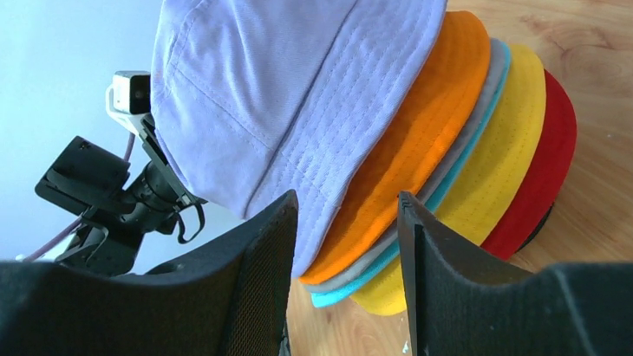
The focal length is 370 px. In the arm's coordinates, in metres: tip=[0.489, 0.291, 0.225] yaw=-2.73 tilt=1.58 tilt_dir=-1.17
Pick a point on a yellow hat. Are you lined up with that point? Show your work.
Yellow hat: pixel (479, 199)
Going straight down, the gripper lands at: (606, 305)
Offset right in the picture ~ 0.013 m, ignoring height (the point only appears left of the landing spot because of the viewpoint)
Offset up in the picture ~ 0.022 m
Picture right, in the arm's axes = (cos(yaw), sin(yaw)) = (cos(-2.73), sin(-2.73)) = (-0.916, -0.400)
Picture up, in the arm's axes = (-sin(yaw), cos(yaw)) = (0.400, -0.916)
Move = offset right * picture right + offset up * picture up = 0.013 * (-0.916, -0.400) + 0.022 * (0.400, -0.916) = (-0.003, -0.025) m
Target = tip + move = (0.489, 0.291) + (-0.003, -0.025) = (0.486, 0.266) m
Length of the move = sqrt((-0.003)**2 + (-0.025)**2) = 0.025 m
Lined up (within 0.02 m)? 0.025 >= 0.02, so no
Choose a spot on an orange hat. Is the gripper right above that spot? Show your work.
Orange hat: pixel (404, 157)
Going straight down, the gripper lands at: (606, 305)
Offset right in the picture ~ 0.007 m, ignoring height (the point only appears left of the landing spot because of the viewpoint)
Offset up in the picture ~ 0.029 m
Picture right, in the arm's axes = (cos(yaw), sin(yaw)) = (cos(-2.73), sin(-2.73)) = (-0.916, -0.400)
Picture up, in the arm's axes = (-sin(yaw), cos(yaw)) = (0.400, -0.916)
Move = offset right * picture right + offset up * picture up = 0.007 * (-0.916, -0.400) + 0.029 * (0.400, -0.916) = (0.005, -0.029) m
Target = tip + move = (0.489, 0.291) + (0.005, -0.029) = (0.494, 0.262) m
Length of the move = sqrt(0.005**2 + (-0.029)**2) = 0.029 m
Lined up (within 0.02 m)? 0.029 >= 0.02, so no
